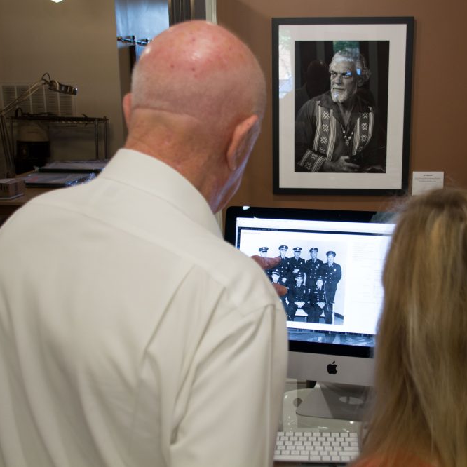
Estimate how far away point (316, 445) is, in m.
1.433
